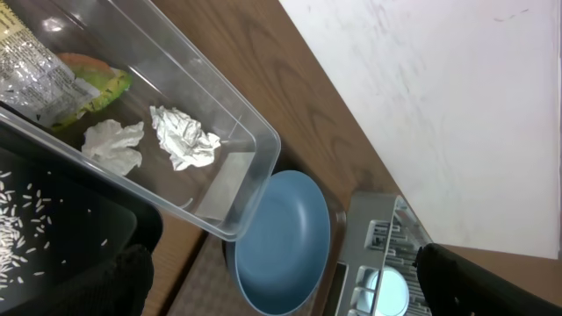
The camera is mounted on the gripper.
Given the white wall at 439,96 and the yellow-green wrapper at 83,83, return the one closer to the camera. Use a full sentence.
Of the white wall at 439,96 and the yellow-green wrapper at 83,83, the camera is closer to the yellow-green wrapper.
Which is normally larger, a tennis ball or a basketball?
A basketball
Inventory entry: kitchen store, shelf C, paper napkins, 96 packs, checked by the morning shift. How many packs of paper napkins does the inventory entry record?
The inventory entry records 96 packs of paper napkins.
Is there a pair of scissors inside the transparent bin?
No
Which sits further from the lens, the spot at pixel 134,160 or the spot at pixel 445,106? Use a full sentence.
Out of the spot at pixel 445,106 and the spot at pixel 134,160, the one further from the camera is the spot at pixel 445,106.
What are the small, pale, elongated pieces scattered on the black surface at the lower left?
Grains that look like rice
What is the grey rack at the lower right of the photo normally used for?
Holding dishes to dry
Find the depth of the spot at pixel 497,236. Use a full sentence.
The range from the camera to the spot at pixel 497,236 is 89.4 centimeters.
